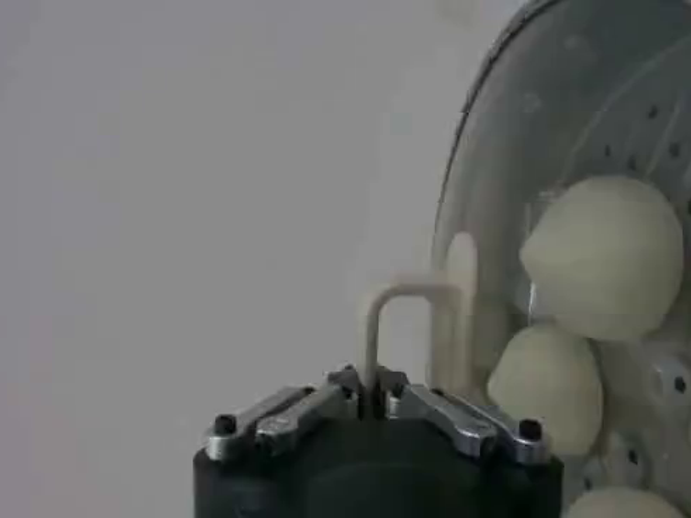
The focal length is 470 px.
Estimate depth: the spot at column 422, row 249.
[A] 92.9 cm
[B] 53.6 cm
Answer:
[B]
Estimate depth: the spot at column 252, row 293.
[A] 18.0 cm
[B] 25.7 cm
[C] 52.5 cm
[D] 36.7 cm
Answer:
[C]
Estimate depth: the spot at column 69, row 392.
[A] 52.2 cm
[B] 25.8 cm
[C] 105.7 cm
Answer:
[A]
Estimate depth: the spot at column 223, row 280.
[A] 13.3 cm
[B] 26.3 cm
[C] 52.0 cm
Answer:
[C]
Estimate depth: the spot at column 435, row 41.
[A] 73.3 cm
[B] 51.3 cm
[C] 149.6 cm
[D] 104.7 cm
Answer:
[B]
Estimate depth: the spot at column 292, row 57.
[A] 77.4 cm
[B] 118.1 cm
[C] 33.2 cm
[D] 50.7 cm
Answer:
[D]
